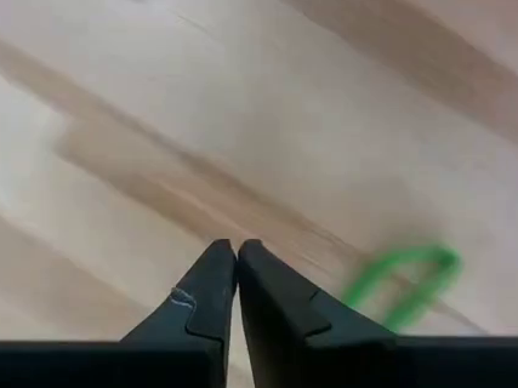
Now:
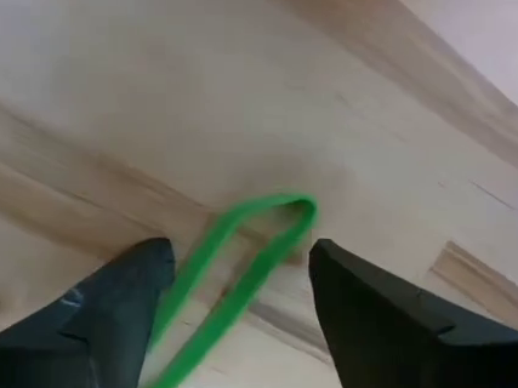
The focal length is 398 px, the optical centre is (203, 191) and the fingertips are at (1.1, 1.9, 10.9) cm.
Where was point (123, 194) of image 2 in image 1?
[298, 238]
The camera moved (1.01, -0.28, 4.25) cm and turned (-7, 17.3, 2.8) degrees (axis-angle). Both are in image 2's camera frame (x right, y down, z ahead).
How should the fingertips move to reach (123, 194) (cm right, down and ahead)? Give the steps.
Same point in image 1: (298, 238)
Lens distortion: small
Without the rotation = (298, 238) rotated by (7, -17.3, -2.8) degrees = (177, 187)
Shift in x = 177 - 123 = 54 px
Pixels from centre = 177 - 203 = -26 px
Depth = (focal length × move right - pixels from centre × move ahead) / shift = (398 × 1.01 - (-26) × 4.25) / 54 = (401.98 - (-110.5)) / 54 = 512.48 / 54 = 9.5 cm
Right of the camera = (x - centre x) × depth / focal length = (123 - 203) × 9.5 / 398 = -1.9 cm
Down from the camera = (y - centre y) × depth / focal length = (194 - 191) × 9.5 / 398 = 0.1 cm
From the fingertips = (right, down, depth) - fingertips = (-1.9, 0.1, 9.5) - (1.1, 1.9, 10.9) = (-3.0, -1.8, -1.4) cm
Between the fingers? no
